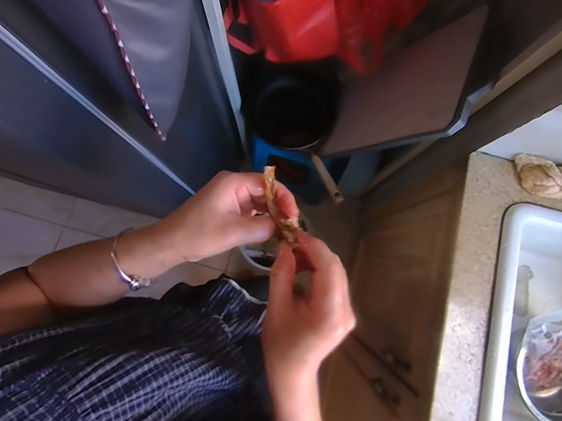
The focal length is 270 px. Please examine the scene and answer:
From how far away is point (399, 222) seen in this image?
34.20 inches

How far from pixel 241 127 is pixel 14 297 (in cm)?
79.3

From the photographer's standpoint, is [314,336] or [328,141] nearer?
[314,336]

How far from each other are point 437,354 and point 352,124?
60.8cm

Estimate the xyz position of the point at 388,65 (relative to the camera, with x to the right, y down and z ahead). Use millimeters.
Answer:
(313, -425, 787)

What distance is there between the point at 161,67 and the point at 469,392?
2.224 feet

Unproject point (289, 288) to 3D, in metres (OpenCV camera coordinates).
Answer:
(0.007, 0.062, 0.213)

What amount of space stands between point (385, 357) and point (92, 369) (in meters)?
0.667

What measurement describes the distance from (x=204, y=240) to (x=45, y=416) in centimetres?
13.7

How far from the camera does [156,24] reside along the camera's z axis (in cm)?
23.1

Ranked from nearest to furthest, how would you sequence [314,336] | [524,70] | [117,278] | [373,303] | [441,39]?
[314,336] → [117,278] → [524,70] → [441,39] → [373,303]

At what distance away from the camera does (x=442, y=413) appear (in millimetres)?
462

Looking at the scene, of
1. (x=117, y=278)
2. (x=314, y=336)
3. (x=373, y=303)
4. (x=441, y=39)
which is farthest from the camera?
(x=373, y=303)

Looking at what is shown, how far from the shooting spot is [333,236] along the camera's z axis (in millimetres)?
1376

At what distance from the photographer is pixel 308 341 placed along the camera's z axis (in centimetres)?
19.2

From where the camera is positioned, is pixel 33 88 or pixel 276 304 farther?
pixel 33 88

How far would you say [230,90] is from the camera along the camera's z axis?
813mm

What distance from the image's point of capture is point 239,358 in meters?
0.303

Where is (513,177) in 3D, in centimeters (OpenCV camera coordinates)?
(48.0, -6.8, 55.5)

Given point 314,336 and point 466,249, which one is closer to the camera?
point 314,336

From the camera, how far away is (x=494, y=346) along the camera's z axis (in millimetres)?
478

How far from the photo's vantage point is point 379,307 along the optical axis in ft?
2.822

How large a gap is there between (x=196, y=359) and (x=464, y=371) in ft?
1.633
